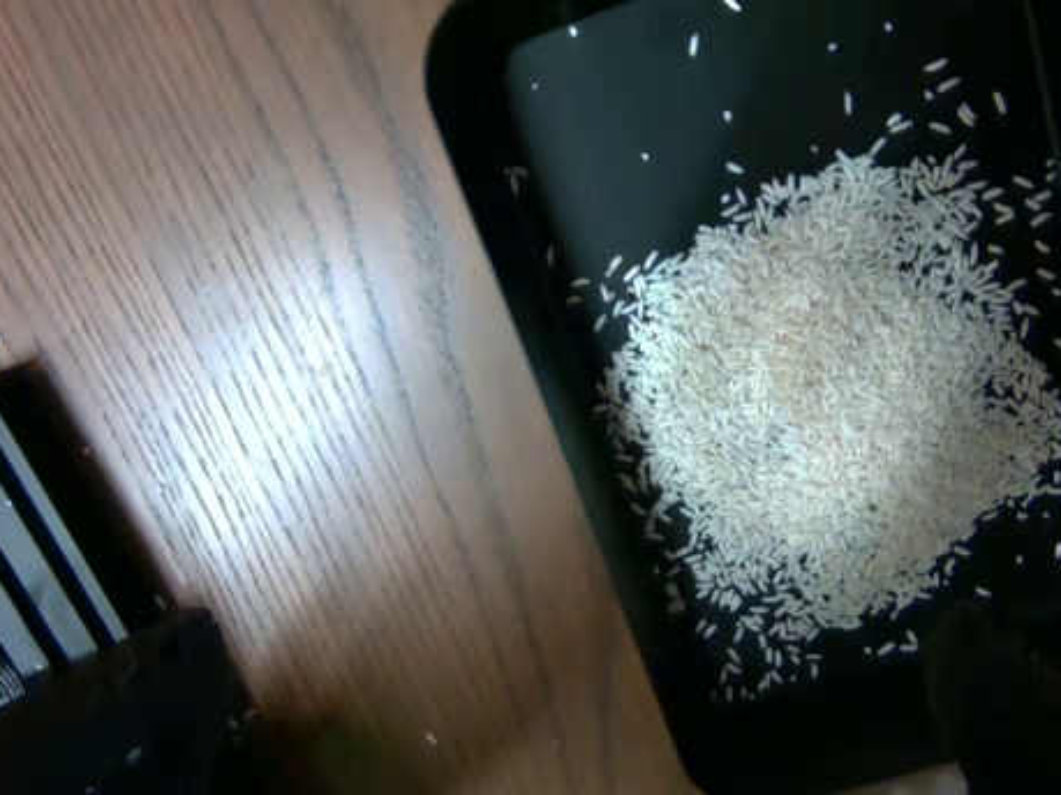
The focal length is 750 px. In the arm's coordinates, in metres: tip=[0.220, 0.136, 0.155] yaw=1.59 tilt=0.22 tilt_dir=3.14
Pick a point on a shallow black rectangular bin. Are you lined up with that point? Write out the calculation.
Shallow black rectangular bin: pixel (1057, 28)
Spot straight below the gripper: (566, 367)
Offset right in the picture ≈ 0.145 m
Offset up in the picture ≈ 0.106 m
Picture right, in the arm's axes = (cos(yaw), sin(yaw)) = (cos(1.59), sin(1.59)) = (-0.019, 1.000)
Picture up, in the arm's axes = (-sin(yaw), cos(yaw)) = (-1.000, -0.019)
Move = offset right × picture right + offset up × picture up = 0.145 × (-0.019, 1.000) + 0.106 × (-1.000, -0.019) = (-0.109, 0.143) m
Target = tip + move = (0.220, 0.136) + (-0.109, 0.143) = (0.111, 0.279) m
Distance to move = √((-0.109)² + 0.143²) = 0.180 m
Lined up (within 0.02 m)? 0.180 ≥ 0.02, so no
